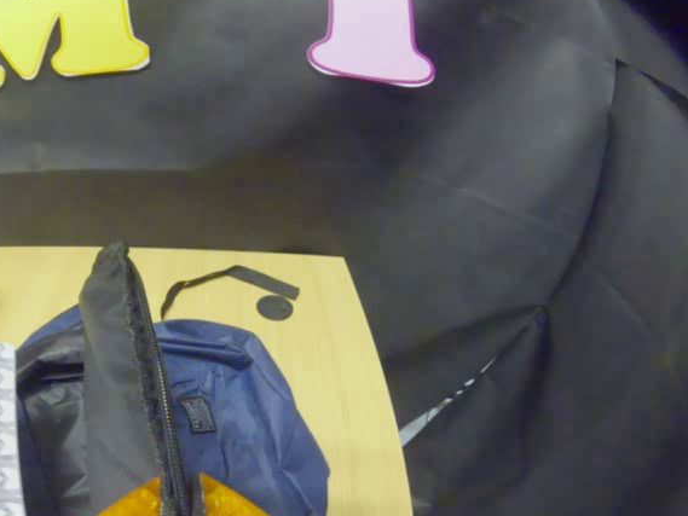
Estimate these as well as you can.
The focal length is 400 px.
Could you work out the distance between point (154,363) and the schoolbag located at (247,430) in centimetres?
~25.8 cm.
